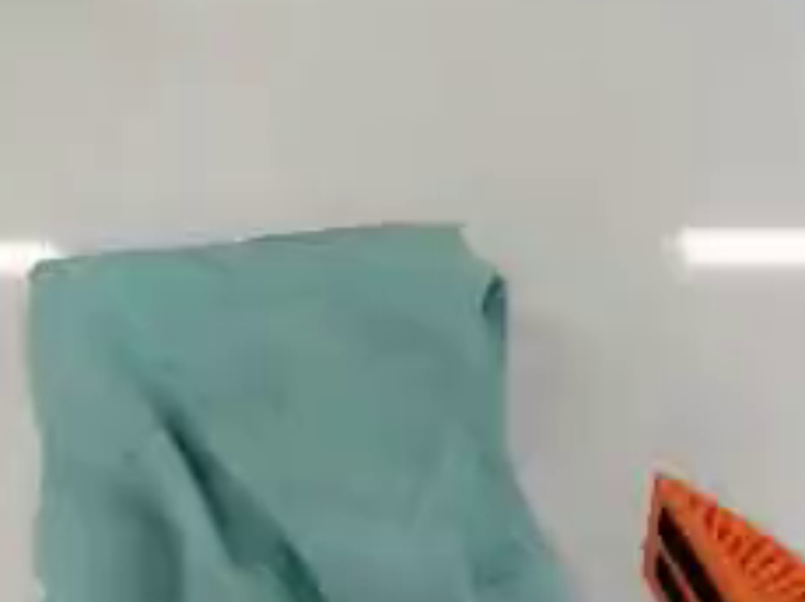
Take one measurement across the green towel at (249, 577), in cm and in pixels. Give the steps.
Real span ≈ 17.0 cm
Edges: (43, 577), (558, 577)
Span in the image = 558 - 43 = 515 px
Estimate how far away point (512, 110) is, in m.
0.343
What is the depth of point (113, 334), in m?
0.304
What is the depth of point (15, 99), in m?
0.370
